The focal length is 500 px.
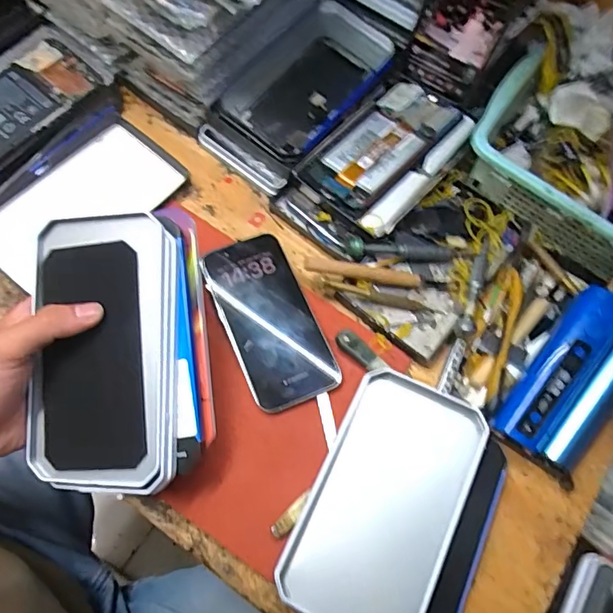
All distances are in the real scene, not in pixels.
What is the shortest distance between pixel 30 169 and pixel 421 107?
1.195 ft

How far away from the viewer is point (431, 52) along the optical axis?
1.558ft

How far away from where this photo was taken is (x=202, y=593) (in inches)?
18.41

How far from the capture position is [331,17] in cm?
51.4

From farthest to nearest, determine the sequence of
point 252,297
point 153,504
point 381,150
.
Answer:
1. point 381,150
2. point 252,297
3. point 153,504

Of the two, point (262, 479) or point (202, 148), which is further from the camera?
point (202, 148)

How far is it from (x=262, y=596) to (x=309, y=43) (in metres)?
0.489

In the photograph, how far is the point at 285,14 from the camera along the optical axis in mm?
481

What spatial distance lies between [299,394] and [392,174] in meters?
0.215

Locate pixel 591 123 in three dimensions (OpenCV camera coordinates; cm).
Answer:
(24.0, -15.5, 45.2)

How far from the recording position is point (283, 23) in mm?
485

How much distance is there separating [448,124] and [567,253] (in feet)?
0.525

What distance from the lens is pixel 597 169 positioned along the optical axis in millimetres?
488

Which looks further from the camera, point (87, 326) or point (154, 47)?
point (154, 47)

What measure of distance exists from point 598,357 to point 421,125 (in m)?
0.251

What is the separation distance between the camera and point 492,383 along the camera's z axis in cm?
40.8

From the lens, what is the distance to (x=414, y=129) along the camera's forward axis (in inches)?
18.99

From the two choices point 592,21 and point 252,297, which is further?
point 592,21

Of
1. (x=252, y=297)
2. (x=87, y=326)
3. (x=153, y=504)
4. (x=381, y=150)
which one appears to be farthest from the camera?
(x=381, y=150)

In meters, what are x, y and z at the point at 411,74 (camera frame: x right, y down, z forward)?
(0.099, -0.223, 0.502)

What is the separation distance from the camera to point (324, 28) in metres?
0.515

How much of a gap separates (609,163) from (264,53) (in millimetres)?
332

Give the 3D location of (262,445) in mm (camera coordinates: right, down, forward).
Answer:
(-34, 105, 373)
